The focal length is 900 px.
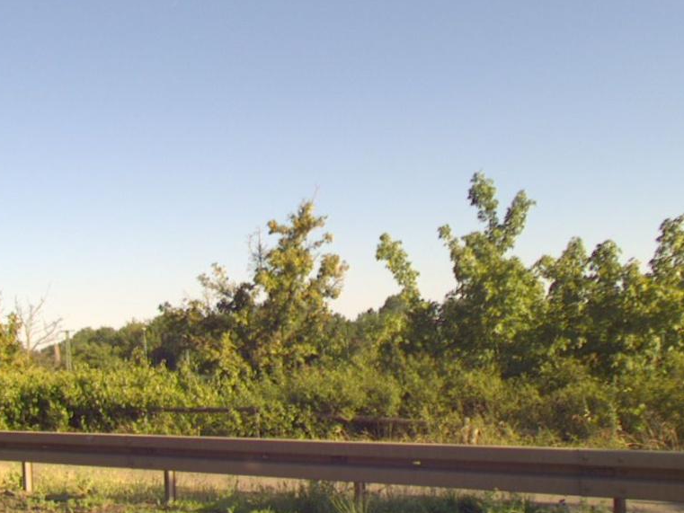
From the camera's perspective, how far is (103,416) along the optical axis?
13.8 meters

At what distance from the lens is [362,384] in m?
12.1

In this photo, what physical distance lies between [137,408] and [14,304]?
12.6 m

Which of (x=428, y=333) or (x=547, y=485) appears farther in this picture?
(x=428, y=333)

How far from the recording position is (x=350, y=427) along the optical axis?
11906 mm

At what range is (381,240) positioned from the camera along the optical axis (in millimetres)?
13755

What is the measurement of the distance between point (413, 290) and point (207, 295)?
3890 millimetres

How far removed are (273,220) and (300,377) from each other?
110 inches

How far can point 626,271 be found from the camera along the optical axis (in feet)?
38.5

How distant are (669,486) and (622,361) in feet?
21.0

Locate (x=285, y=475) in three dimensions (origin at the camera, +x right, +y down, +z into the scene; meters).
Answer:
(-0.44, 1.66, 6.88)

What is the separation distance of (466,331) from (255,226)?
448 cm

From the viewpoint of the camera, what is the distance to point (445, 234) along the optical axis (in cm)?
1399

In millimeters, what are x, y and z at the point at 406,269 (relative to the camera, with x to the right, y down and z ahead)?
(970, 198, 14026)

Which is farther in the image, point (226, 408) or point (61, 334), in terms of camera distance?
point (61, 334)

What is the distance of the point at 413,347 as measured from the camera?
13881mm

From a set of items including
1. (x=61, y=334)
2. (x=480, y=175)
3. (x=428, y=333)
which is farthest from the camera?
(x=61, y=334)

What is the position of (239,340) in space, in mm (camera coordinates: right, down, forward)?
(-1838, 1442, 15899)

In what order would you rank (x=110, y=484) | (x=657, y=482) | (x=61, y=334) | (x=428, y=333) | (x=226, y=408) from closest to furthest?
(x=657, y=482), (x=110, y=484), (x=226, y=408), (x=428, y=333), (x=61, y=334)

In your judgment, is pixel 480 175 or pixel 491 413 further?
pixel 480 175

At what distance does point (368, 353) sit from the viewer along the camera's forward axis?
45.8 feet

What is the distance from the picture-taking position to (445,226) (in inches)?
550

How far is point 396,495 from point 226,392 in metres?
5.81
